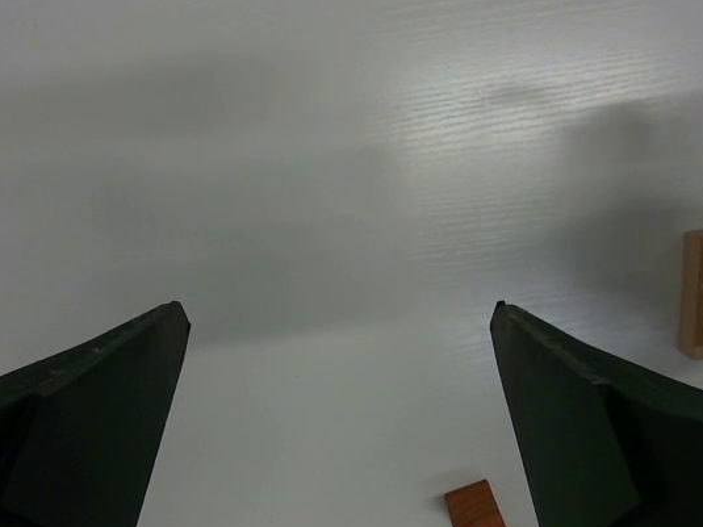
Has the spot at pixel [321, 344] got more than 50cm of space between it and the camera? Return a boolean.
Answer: false
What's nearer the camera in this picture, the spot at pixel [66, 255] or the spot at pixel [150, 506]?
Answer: Depth-wise, of the spot at pixel [66, 255] and the spot at pixel [150, 506], the nearer is the spot at pixel [66, 255].
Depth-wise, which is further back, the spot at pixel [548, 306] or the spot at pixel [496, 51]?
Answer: Comparing the spot at pixel [496, 51] and the spot at pixel [548, 306], the more distant object is the spot at pixel [548, 306].
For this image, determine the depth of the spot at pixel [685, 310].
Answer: The estimated depth of the spot at pixel [685, 310] from the camera is 29.7cm.
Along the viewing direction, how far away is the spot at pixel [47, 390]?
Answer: The photo places the spot at pixel [47, 390] at a depth of 8.6cm.
